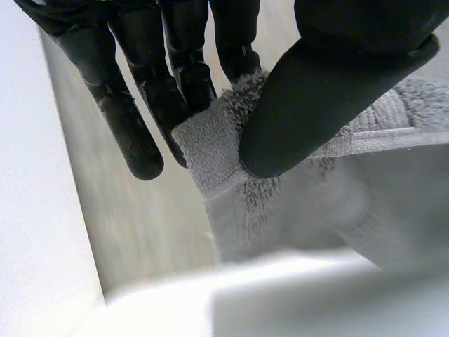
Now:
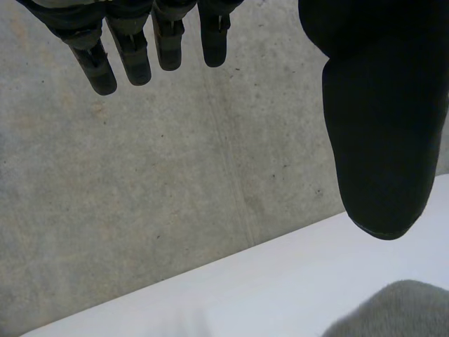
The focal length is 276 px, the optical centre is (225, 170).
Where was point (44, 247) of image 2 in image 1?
[152, 210]
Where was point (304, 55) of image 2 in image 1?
out of view
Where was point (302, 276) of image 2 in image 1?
out of view
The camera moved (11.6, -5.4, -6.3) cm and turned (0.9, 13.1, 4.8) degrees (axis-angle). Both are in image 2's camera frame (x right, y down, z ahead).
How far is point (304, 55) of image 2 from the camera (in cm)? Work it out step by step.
In image 1: out of view, so can't triangulate
Depth ≈ 69.4 cm
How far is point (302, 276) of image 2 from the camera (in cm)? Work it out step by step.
In image 1: out of view, so can't triangulate
Depth ≈ 49.5 cm
